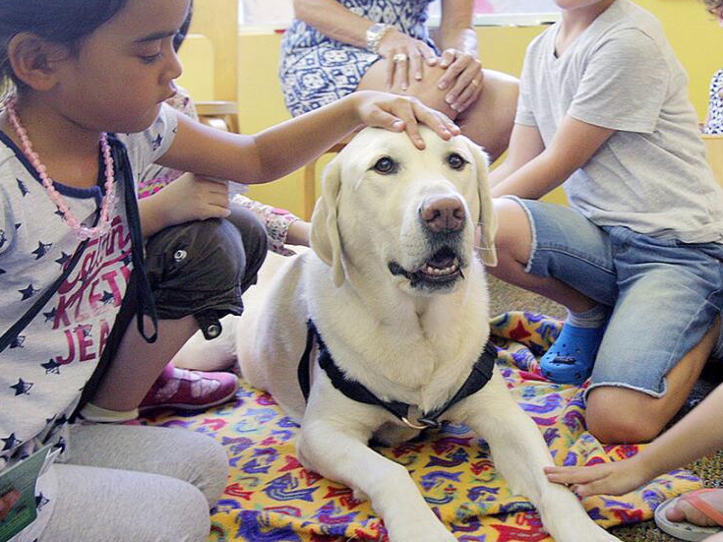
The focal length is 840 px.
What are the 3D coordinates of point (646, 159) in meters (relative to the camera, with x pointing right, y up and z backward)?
(0.61, 0.24, -1.73)

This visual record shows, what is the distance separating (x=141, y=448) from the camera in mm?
1301

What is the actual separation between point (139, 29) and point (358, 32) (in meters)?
1.35

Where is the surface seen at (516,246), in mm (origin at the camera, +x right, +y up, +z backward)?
(328, 52, -1736)

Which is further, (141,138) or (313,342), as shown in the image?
(313,342)

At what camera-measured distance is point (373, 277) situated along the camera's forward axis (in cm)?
136

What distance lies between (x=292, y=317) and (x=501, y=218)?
48 centimetres

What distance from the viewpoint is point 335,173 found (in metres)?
1.34

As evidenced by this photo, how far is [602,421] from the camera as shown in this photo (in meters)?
1.52

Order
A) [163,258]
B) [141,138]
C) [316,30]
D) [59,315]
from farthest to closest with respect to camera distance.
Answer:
[316,30]
[163,258]
[141,138]
[59,315]

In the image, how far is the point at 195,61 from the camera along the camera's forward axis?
245cm

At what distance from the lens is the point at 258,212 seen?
1.79 meters

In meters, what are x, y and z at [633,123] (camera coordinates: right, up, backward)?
(0.57, 0.31, -1.68)

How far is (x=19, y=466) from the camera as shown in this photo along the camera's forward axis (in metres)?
0.64

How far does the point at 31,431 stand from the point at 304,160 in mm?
579

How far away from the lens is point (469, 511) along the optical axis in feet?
4.11

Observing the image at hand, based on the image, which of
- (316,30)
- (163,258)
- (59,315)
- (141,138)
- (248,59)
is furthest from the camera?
(248,59)

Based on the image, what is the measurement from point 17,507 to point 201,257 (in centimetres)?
83

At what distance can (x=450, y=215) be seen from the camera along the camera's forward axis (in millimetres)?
1226

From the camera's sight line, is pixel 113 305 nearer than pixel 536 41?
Yes

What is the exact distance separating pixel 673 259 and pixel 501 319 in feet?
1.88

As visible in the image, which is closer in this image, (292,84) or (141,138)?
(141,138)

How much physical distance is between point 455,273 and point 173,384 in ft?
2.55
